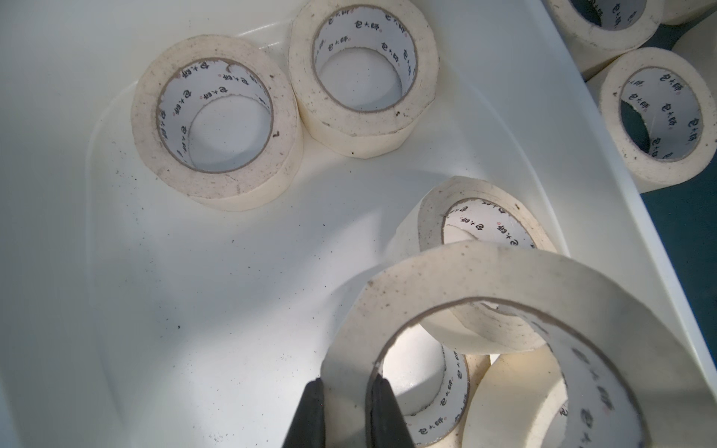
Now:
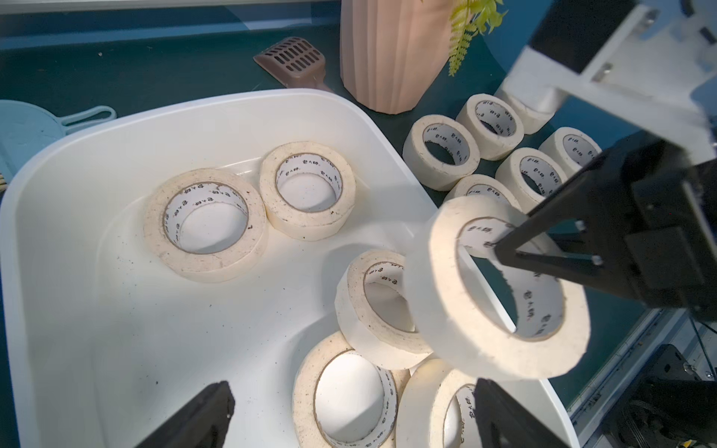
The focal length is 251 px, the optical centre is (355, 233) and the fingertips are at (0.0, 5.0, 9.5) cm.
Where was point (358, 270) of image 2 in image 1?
[435, 210]
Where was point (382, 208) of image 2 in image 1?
[479, 107]
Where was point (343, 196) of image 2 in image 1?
[417, 85]
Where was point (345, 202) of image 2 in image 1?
[419, 95]
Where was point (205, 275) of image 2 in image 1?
[219, 203]
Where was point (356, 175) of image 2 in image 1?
[439, 47]
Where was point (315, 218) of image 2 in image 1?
[371, 123]
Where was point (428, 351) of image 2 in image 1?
[535, 345]
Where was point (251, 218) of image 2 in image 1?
[277, 120]
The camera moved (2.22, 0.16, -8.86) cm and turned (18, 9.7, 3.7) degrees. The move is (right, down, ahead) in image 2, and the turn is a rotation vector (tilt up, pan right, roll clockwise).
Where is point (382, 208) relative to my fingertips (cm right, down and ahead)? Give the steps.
Same point in image 1: (479, 107)
Lens distortion: small
Corrected for the turn = (479, 107) rotated by (-18, -9.7, -3.7) degrees = (416, 194)
Disparity in x = 416 − 382 = 34 px
Pixels from centre = 416 − 355 = 61 px
Depth = (focal length × move right − pixels from centre × move ahead) ÷ disparity = (251 × 2.22 − 61 × (-8.86)) ÷ 34 = (557.22 − (-540.46)) ÷ 34 = 1097.68 ÷ 34 = 32.3 cm
Right of the camera ≈ 3.6 cm
Down from the camera ≈ -2.9 cm
From the fingertips = (right, down, depth) − fingertips = (3.6, -2.9, 32.3) − (0.0, 5.0, 9.5) = (3.6, -7.9, 22.8) cm
Between the fingers? no
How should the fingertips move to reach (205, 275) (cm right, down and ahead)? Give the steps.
Same point in image 1: (219, 203)
Lens distortion: small
Corrected for the turn = (219, 203) rotated by (-18, -9.7, -3.7) degrees = (155, 296)
Disparity in x = 155 − 205 = -50 px
Pixels from centre = 155 − 355 = -200 px
Depth = (focal length × move right − pixels from centre × move ahead) ÷ disparity = (251 × 2.22 − (-200) × (-8.86)) ÷ (-50) = (557.22 − 1772) ÷ (-50) = -1214.78 ÷ (-50) = 24.3 cm
Right of the camera ≈ -14.5 cm
Down from the camera ≈ 3.8 cm
From the fingertips = (right, down, depth) − fingertips = (-14.5, 3.8, 24.3) − (0.0, 5.0, 9.5) = (-14.5, -1.2, 14.8) cm
Between the fingers? no
